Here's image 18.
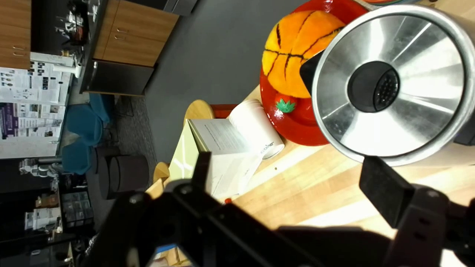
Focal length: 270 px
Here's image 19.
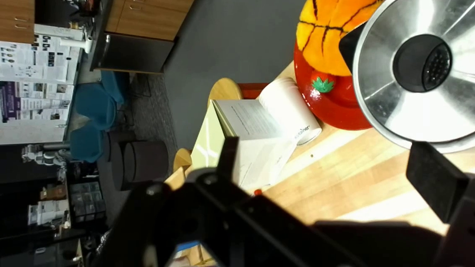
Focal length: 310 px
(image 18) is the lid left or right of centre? right
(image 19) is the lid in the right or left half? right
